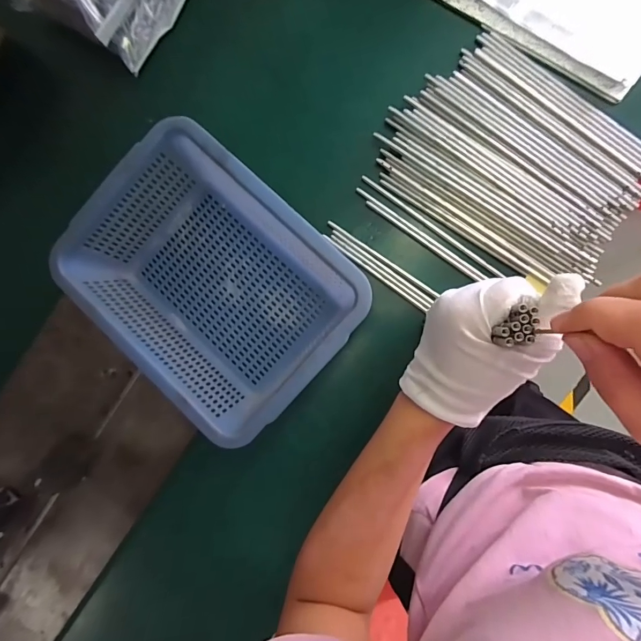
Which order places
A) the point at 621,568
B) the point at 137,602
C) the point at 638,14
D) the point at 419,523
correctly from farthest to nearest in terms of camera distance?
the point at 137,602 → the point at 638,14 → the point at 419,523 → the point at 621,568

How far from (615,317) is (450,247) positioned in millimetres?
327

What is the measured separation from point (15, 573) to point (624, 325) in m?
0.662

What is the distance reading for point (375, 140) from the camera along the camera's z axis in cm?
47.1

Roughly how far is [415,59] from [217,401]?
0.472 metres

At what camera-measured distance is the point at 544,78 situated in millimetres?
445

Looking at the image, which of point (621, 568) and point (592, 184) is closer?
point (621, 568)

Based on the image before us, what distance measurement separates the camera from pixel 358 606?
275mm

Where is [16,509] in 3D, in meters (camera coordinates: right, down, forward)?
(-0.367, 0.229, 0.468)

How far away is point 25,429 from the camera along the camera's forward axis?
0.533m

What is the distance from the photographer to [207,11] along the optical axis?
1.613 ft

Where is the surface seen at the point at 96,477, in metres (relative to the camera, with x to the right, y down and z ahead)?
(-0.279, 0.195, 0.482)

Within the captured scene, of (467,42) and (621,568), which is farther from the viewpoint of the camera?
(467,42)

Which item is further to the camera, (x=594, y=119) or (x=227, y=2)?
(x=227, y=2)

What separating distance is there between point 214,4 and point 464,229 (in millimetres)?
424

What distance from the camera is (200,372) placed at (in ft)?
1.495

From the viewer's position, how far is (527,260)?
0.444 metres

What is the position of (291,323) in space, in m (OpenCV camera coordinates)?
(-0.037, 0.004, 0.487)

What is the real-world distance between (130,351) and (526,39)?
1.863 feet

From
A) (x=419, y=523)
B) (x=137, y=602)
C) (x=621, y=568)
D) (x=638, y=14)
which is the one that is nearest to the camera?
(x=621, y=568)

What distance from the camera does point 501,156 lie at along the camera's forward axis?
44.6 centimetres

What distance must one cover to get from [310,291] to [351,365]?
0.370ft

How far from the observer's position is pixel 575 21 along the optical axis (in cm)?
44.4
